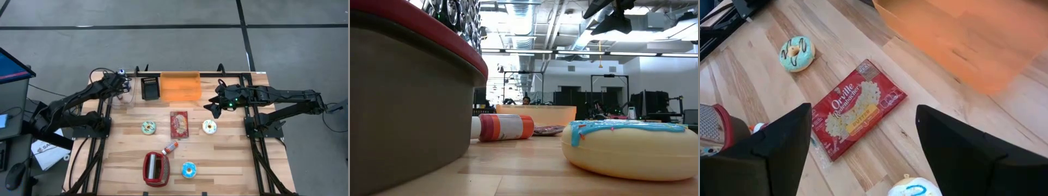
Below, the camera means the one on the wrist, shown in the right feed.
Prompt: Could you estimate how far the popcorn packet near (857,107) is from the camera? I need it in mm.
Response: Roughly 371 mm.

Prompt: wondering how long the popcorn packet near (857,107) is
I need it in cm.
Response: Roughly 16 cm.

